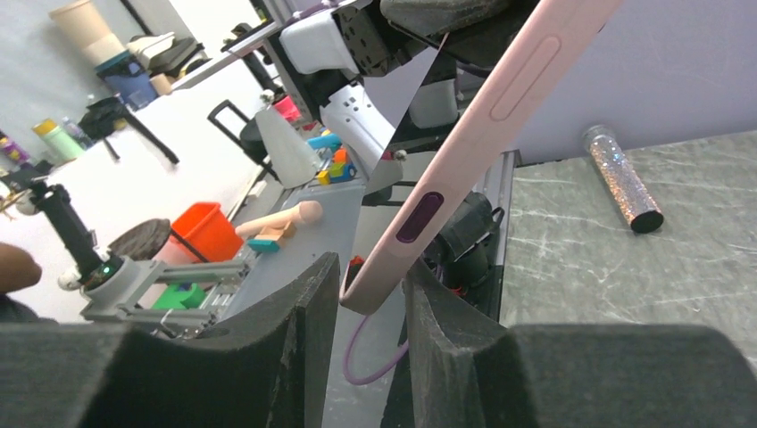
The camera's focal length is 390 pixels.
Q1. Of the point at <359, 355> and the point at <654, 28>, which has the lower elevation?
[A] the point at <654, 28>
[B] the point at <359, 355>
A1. [B] the point at <359, 355>

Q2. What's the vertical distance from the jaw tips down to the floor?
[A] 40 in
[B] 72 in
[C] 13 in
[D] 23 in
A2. [C] 13 in

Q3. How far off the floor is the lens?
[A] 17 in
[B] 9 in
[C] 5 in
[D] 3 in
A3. [A] 17 in

